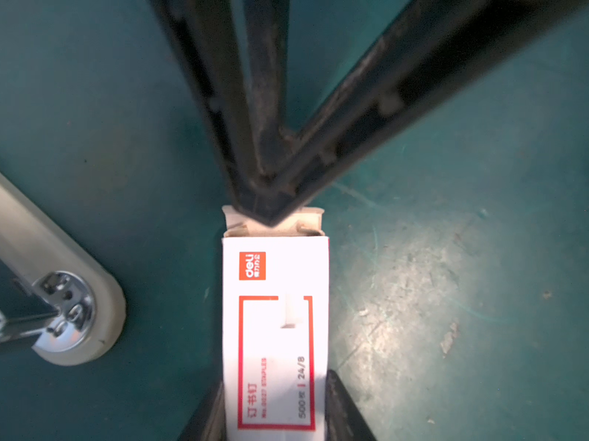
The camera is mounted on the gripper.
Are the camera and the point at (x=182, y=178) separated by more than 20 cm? No.
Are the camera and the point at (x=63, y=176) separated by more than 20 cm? No.
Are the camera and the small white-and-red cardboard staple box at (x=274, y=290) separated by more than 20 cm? No.
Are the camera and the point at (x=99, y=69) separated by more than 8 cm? Yes.
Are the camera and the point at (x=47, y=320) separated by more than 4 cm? Yes.
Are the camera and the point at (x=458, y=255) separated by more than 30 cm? No.
